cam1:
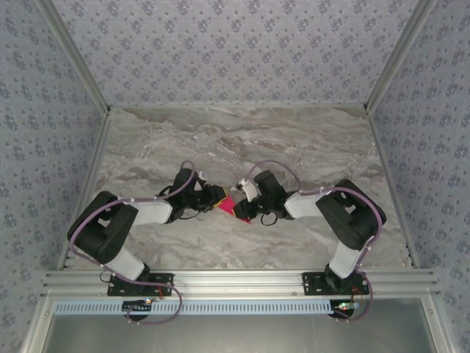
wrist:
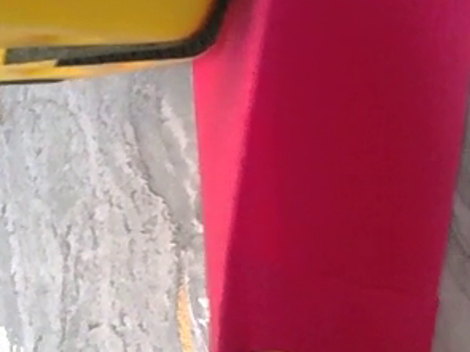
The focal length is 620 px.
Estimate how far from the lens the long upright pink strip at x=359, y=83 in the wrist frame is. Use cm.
10.8 cm.
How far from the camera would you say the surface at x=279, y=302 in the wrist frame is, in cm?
10.8 cm.
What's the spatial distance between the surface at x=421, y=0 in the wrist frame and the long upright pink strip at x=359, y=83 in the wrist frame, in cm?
1.7 cm.
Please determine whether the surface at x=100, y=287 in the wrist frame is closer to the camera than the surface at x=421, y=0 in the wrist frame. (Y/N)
N.
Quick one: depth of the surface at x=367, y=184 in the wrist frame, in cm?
10.4 cm.
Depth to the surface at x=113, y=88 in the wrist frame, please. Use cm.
14.7 cm.
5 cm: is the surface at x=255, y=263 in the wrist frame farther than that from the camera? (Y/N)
Y.
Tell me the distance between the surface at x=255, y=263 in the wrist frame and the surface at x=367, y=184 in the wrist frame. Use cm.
2.4 cm.
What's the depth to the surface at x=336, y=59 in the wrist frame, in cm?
11.1 cm.
